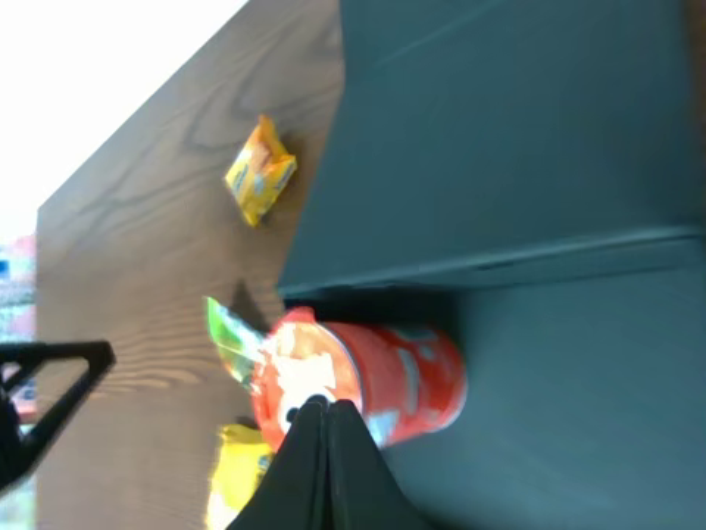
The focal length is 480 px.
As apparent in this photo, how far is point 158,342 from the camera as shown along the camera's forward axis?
51.3 centimetres

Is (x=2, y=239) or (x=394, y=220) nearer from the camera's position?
(x=394, y=220)

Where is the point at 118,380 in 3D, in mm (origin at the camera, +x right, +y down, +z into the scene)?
(-289, 142, 567)

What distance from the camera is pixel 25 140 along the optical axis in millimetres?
690

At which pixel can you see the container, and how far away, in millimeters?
(546,192), 193 millimeters

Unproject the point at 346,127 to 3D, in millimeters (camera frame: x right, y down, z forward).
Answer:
(-5, -94, 326)

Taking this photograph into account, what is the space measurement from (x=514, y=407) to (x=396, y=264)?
109 millimetres

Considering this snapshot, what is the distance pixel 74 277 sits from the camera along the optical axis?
68.5cm

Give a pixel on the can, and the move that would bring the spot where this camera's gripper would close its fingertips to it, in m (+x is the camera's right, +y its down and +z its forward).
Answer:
(368, 374), offset (0.013, 0.014, 0.120)

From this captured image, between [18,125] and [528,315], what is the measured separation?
73.4 cm

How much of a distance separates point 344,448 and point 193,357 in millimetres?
426

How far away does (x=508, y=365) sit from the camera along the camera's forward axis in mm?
267

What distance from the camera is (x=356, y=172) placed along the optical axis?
11.31 inches

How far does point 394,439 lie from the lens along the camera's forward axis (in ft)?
0.78

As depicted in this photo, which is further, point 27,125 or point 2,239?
point 2,239

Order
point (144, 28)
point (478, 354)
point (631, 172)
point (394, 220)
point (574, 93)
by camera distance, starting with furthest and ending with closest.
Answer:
point (144, 28), point (478, 354), point (394, 220), point (574, 93), point (631, 172)

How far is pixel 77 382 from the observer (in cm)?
24.3

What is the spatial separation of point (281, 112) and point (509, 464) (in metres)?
0.31

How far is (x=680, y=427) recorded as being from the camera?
217 millimetres
